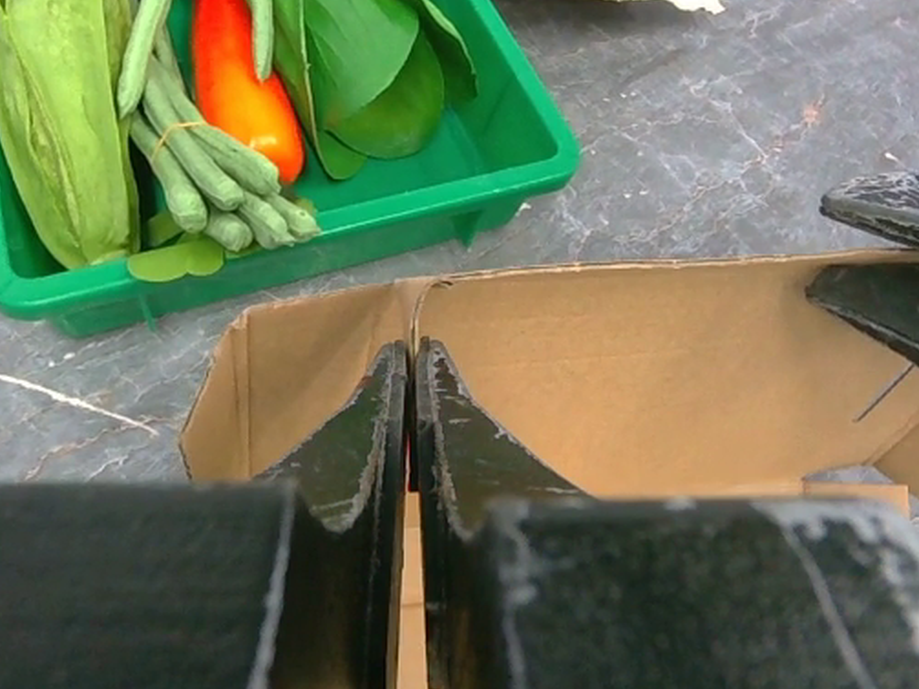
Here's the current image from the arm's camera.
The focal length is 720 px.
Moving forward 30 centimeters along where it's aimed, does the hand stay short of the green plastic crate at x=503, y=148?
no

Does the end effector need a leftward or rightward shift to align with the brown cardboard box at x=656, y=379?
right

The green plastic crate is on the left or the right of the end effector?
right

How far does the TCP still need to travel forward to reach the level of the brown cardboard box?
roughly 2.4 centimeters

